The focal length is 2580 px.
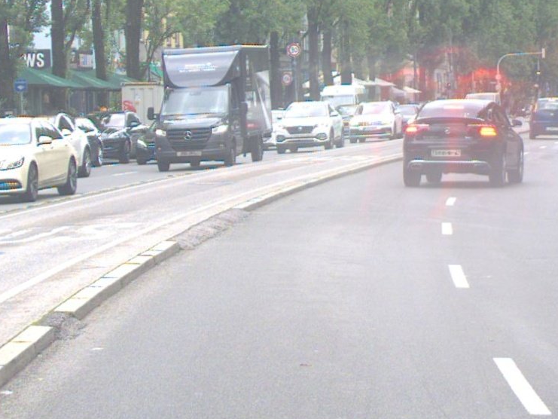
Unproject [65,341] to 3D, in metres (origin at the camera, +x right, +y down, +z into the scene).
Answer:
(-1.30, 0.80, 15.75)

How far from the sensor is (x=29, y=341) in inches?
617

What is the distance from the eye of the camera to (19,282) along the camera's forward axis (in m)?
21.2

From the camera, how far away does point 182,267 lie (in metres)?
23.7

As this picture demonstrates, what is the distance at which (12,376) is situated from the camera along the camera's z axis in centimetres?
1357

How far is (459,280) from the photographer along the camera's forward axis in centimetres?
2229

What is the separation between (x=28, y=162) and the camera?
150ft

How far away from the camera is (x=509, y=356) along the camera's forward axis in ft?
51.6

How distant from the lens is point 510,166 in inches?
1853

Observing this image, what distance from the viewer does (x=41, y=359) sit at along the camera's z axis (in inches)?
575
